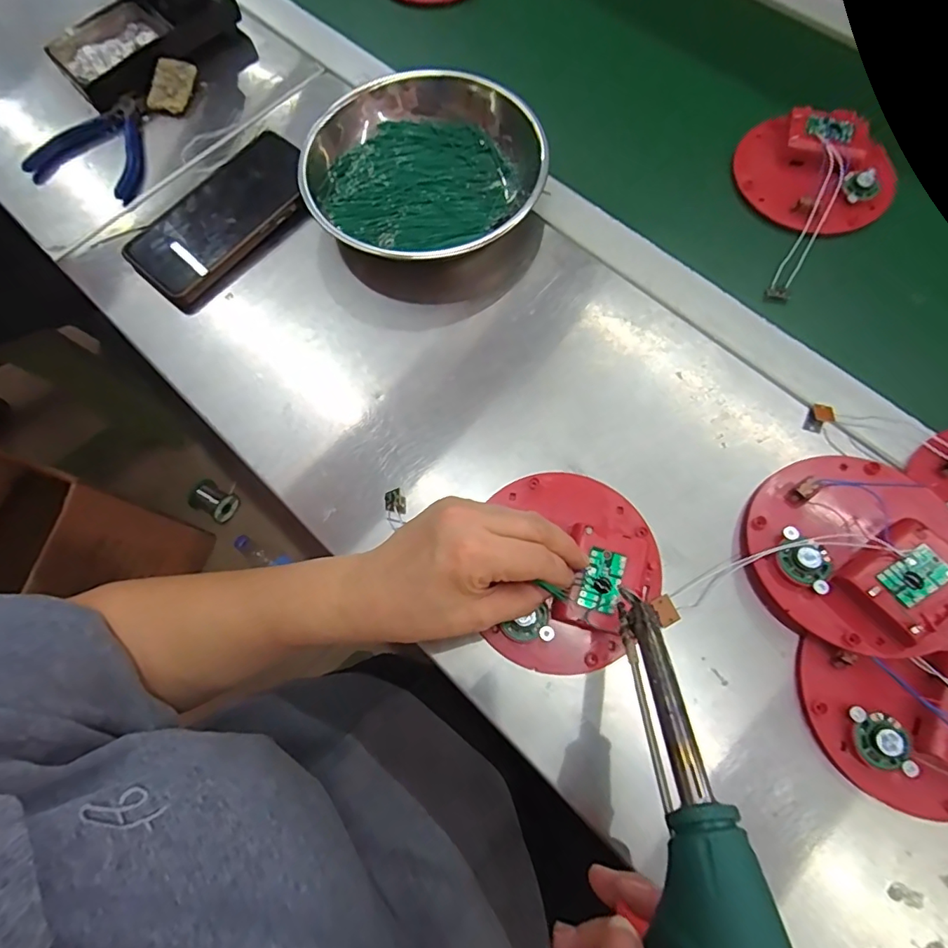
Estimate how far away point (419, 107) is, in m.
0.391
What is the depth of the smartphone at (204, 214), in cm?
42.1
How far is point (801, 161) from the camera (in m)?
0.405
